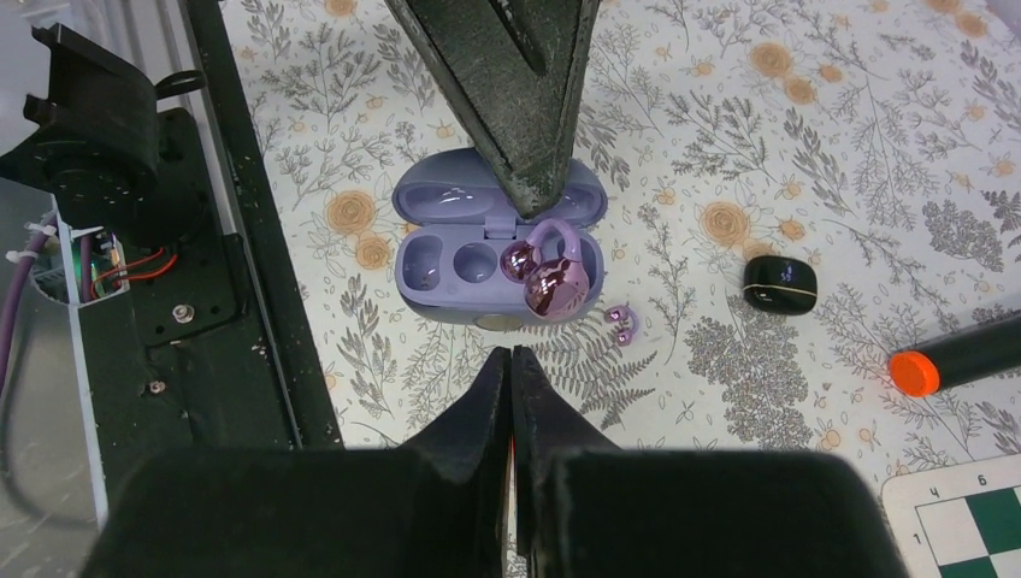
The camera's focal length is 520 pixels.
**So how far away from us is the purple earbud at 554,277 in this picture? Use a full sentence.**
The purple earbud at 554,277 is at a depth of 0.142 m.

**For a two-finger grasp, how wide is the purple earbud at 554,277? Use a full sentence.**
The breadth of the purple earbud at 554,277 is about 0.020 m.

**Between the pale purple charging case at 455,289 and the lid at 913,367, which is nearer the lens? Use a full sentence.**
Between the lid at 913,367 and the pale purple charging case at 455,289, the one more in the foreground is the pale purple charging case.

